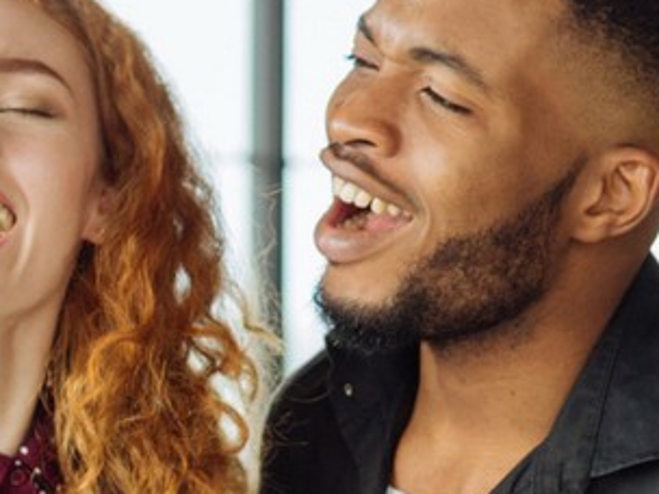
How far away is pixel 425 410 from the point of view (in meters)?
1.99

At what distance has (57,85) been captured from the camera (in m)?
1.78

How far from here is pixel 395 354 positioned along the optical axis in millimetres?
2028

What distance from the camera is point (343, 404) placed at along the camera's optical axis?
202 centimetres

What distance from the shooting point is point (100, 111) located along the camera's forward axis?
186 cm

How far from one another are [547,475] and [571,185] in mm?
304

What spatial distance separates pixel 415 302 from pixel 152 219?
28 centimetres

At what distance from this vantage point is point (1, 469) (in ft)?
5.41

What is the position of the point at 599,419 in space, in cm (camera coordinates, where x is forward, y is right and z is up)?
(181, 25, -16)

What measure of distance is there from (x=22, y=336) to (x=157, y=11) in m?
2.07

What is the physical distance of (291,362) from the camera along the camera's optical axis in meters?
3.92

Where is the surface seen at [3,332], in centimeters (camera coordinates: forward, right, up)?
(174, -31, -8)

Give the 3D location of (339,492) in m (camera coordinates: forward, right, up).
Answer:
(1.98, 0.01, -0.26)

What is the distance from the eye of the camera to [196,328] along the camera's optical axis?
6.39ft

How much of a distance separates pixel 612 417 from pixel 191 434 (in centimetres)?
41

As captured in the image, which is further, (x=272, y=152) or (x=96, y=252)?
(x=272, y=152)

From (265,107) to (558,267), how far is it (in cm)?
198

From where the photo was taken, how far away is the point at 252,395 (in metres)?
2.06

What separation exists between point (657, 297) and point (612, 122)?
183 millimetres
